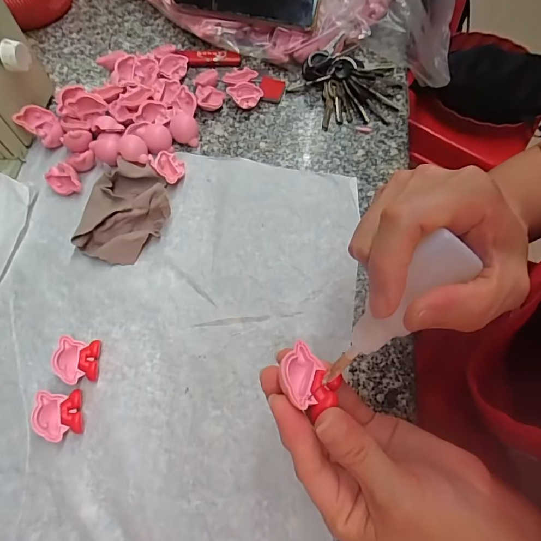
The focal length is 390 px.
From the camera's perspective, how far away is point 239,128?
1.371 feet

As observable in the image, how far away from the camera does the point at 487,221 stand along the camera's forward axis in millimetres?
167

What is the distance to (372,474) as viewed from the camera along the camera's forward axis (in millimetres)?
183

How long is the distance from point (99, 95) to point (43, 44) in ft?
0.45

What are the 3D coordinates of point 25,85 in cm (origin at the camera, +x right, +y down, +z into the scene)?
(-24.4, -18.4, 38.4)

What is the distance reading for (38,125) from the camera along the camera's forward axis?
38.6 centimetres

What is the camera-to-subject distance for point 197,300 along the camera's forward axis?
1.106ft

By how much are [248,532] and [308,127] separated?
0.37m

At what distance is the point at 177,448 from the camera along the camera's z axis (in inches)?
11.47

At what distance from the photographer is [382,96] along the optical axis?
435mm

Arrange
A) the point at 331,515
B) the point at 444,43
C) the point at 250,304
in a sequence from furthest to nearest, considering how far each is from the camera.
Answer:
the point at 444,43, the point at 250,304, the point at 331,515

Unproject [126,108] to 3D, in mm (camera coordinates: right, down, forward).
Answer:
(-150, -168, 402)

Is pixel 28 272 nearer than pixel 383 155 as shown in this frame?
Yes

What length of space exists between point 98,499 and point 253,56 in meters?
0.45

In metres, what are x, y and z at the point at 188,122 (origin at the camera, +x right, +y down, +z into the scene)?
(-0.083, -0.151, 0.394)

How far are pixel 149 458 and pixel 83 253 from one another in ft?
0.61

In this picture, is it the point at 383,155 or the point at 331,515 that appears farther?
the point at 383,155

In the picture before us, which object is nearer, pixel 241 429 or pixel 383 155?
pixel 241 429

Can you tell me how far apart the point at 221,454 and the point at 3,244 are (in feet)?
0.88

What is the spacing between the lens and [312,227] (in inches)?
14.58

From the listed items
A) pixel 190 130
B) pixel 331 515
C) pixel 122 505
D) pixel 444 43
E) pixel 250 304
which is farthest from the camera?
pixel 444 43

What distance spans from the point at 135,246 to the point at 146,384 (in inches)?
4.74

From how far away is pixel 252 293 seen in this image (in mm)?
343
